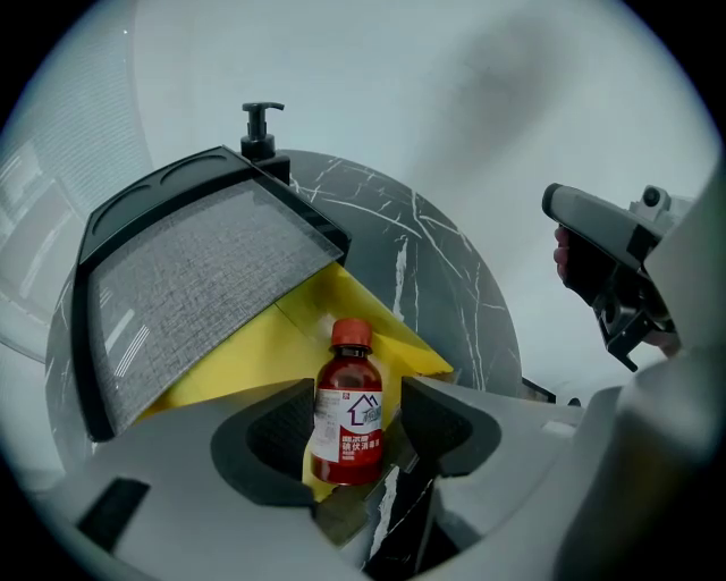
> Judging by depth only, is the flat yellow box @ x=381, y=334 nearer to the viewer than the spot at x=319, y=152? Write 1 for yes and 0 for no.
1
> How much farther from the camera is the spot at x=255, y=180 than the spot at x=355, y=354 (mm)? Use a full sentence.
The spot at x=255, y=180 is more remote from the camera than the spot at x=355, y=354 by 29 mm.
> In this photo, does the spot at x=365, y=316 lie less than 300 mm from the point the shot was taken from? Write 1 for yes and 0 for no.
1
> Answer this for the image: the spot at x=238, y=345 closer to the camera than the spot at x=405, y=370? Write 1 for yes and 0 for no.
1
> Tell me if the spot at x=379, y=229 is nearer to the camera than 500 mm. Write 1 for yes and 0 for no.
1
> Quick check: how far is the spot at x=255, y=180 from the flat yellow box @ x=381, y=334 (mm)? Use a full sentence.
From the spot at x=255, y=180 to the flat yellow box @ x=381, y=334 it is 202 mm.
